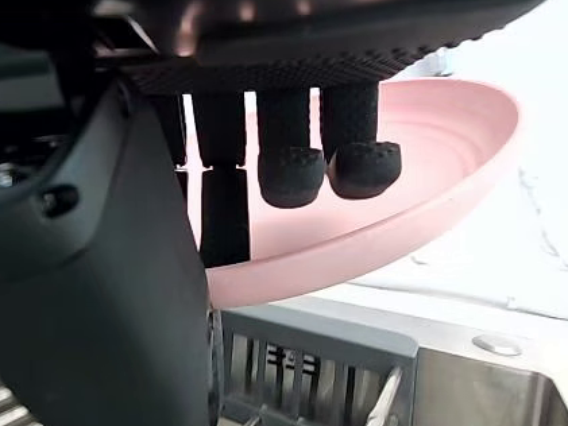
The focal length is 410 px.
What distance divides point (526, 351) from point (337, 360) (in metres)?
0.124

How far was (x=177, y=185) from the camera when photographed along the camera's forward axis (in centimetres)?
6.7

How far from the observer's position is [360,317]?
31.0cm

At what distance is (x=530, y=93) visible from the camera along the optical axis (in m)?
0.361

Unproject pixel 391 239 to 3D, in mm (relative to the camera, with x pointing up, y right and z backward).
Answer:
(-6, 25, -96)

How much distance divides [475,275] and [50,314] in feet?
1.312

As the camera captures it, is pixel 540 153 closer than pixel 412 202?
No

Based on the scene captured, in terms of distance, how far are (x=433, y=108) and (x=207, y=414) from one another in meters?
0.165

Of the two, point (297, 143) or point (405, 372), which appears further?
point (405, 372)

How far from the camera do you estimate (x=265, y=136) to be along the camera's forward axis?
0.388ft

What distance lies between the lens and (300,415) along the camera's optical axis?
0.270m

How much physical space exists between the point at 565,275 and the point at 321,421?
0.249 meters

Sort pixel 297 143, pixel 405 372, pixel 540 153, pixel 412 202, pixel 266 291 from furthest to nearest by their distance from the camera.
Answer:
pixel 540 153 → pixel 405 372 → pixel 412 202 → pixel 297 143 → pixel 266 291

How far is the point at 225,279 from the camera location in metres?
0.092

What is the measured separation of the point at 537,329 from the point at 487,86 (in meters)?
0.268

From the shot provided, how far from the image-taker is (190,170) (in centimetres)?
17.0

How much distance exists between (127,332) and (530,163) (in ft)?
1.294

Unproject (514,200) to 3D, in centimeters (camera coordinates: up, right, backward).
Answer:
(1.2, 20.4, -37.2)

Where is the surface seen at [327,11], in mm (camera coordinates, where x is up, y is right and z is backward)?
(25, 5, -50)

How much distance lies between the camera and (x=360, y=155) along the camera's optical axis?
0.367ft

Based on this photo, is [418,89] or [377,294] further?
[377,294]

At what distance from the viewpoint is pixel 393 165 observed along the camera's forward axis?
0.112 m

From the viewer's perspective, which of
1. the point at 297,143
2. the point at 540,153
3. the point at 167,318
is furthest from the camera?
the point at 540,153
